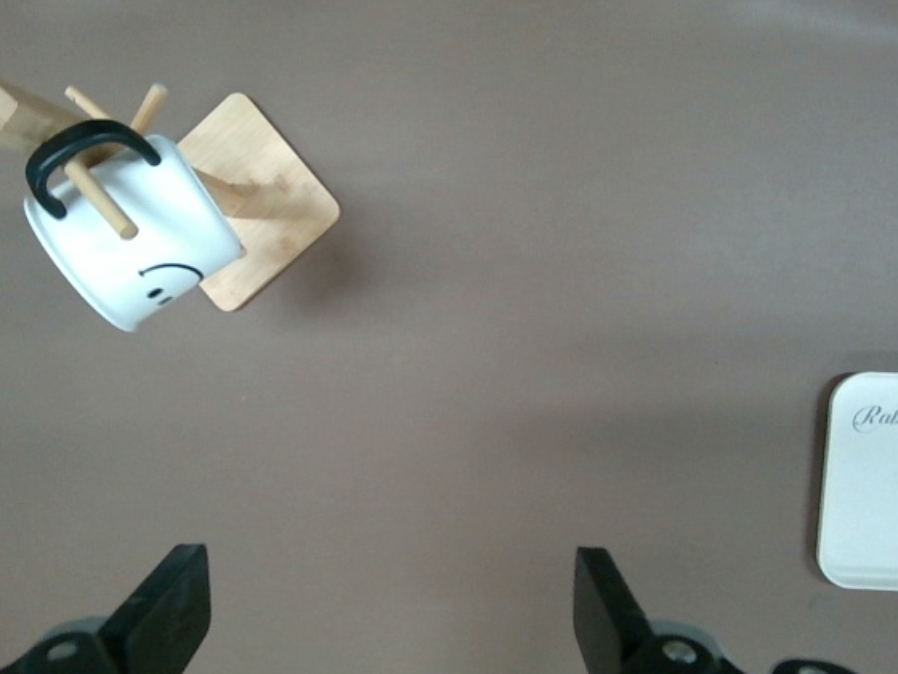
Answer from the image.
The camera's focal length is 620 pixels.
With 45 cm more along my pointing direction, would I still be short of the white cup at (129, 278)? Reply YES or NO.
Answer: NO.
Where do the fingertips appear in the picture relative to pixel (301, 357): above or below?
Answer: The fingertips appear below pixel (301, 357) in the picture.
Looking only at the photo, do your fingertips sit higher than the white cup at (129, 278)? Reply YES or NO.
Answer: NO.
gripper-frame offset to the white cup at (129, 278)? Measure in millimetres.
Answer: You'd move 159 mm left, 83 mm up and 189 mm forward.
